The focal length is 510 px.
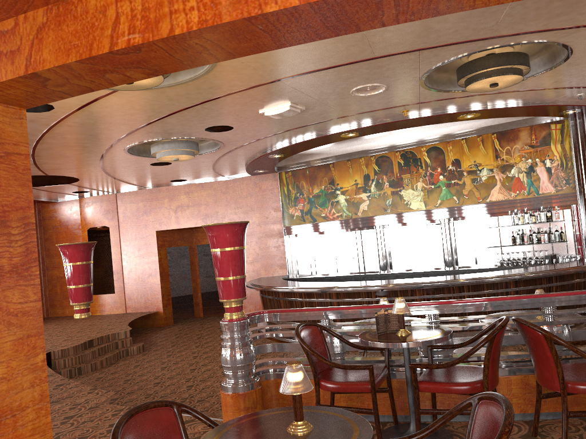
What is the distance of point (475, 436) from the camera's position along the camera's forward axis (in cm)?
187

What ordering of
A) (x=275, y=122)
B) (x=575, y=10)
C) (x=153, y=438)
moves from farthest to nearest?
(x=275, y=122), (x=575, y=10), (x=153, y=438)

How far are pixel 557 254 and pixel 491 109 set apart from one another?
343 cm

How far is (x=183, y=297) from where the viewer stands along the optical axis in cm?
2134

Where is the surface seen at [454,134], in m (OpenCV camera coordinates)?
(3.21, -1.83, 10.07)

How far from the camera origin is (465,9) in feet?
4.87

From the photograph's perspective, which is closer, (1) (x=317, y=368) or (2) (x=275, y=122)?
(1) (x=317, y=368)

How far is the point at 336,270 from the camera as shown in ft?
38.8

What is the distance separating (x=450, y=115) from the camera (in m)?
7.87

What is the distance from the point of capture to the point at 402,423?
374cm

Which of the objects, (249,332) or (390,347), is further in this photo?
(249,332)

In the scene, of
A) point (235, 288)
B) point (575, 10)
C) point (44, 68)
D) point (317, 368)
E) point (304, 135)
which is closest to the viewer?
point (44, 68)

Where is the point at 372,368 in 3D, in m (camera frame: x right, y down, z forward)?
(0.52, 0.92, 3.29)

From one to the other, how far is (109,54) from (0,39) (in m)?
0.45

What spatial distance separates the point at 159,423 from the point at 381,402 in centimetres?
219

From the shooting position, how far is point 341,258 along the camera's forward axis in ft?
38.6

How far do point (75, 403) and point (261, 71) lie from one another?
3.90 meters

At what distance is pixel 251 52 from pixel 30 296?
4.09 ft

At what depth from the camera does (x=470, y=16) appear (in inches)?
172

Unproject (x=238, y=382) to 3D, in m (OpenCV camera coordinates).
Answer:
(-0.42, 1.20, 3.90)

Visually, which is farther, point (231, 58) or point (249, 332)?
point (249, 332)

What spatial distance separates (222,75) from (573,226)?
286 inches

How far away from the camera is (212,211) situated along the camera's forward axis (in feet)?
42.2
